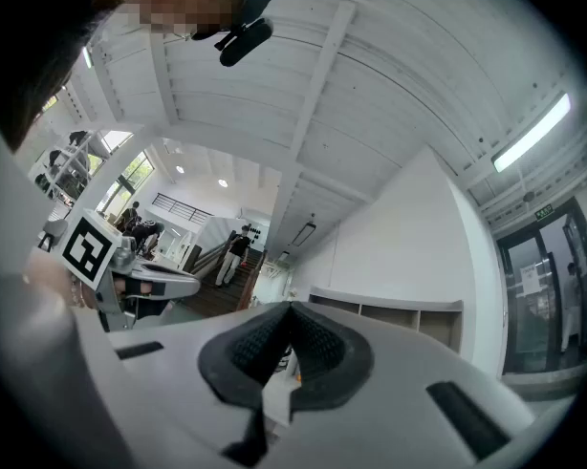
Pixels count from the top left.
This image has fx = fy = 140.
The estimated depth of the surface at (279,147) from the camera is 1.71 metres.
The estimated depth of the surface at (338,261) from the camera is 2.30 metres.
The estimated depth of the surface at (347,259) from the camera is 2.05 metres.
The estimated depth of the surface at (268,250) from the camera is 5.65 metres.
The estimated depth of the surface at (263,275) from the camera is 7.05 metres.
